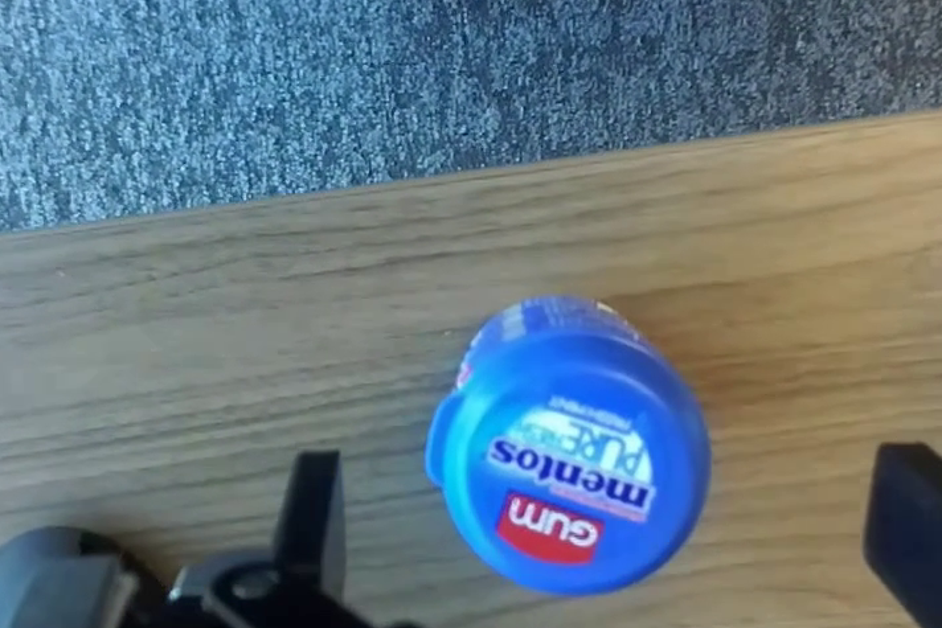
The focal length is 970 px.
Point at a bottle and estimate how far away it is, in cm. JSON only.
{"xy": [569, 477], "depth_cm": 19.0}
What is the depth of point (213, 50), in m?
1.014
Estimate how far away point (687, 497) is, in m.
0.189
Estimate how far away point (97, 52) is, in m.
1.027
